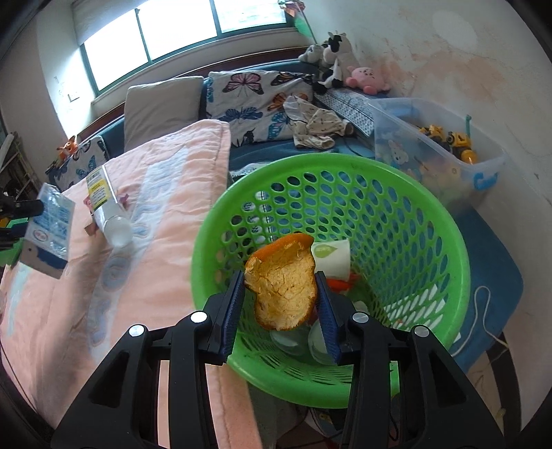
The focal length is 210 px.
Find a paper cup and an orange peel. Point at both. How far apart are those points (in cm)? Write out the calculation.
Paper cup: pixel (331, 255), depth ≈ 30.3 cm
Orange peel: pixel (283, 290), depth ≈ 10.5 cm
Gap in the image plane ≈ 7.7 cm
Depth gap = 30.3 - 10.5 = 19.8 cm
Distance = √(gap in the image plane² + depth gap²) = √(7.7² + 19.8²) = 21.2 cm
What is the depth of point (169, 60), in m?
1.254
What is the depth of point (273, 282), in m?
0.108
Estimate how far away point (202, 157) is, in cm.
33.8
